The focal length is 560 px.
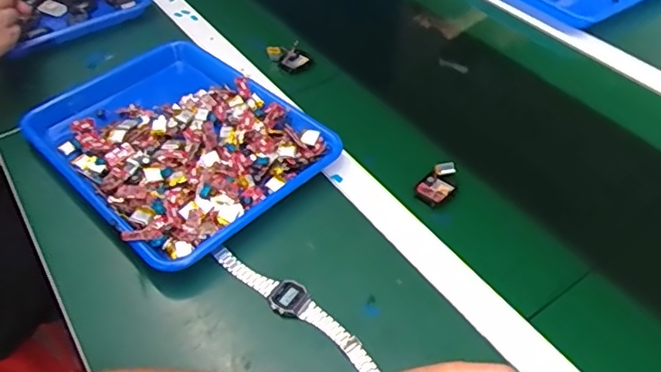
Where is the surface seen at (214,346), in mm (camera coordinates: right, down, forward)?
(-102, 142, 489)

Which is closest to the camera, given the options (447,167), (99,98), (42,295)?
(447,167)

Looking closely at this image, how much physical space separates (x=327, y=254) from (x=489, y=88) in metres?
0.99

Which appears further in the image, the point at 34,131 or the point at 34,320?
the point at 34,320

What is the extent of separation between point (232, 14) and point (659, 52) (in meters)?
1.12

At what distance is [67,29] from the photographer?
806 mm

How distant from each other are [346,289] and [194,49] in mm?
423

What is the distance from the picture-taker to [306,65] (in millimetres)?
759

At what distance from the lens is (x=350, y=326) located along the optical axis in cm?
49.5

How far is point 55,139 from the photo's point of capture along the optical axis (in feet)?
2.22

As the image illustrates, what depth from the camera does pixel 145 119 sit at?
2.199 ft

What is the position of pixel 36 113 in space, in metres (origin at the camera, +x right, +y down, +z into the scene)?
(-0.351, -0.087, 0.663)

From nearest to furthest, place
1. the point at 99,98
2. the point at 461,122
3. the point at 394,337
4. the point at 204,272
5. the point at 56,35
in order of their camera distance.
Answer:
the point at 394,337 → the point at 204,272 → the point at 99,98 → the point at 56,35 → the point at 461,122

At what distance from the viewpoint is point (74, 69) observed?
79.0 centimetres

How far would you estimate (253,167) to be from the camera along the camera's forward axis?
0.61 m

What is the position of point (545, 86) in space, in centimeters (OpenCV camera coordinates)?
(50.6, -23.3, 130.6)

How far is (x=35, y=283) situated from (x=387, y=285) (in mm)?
639

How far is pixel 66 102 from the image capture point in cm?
68.9

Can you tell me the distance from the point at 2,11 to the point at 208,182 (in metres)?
0.32

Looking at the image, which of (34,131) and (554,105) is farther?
(554,105)

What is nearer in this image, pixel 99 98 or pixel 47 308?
pixel 99 98

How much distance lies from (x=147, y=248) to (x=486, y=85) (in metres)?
1.08

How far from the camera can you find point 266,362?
48.4cm
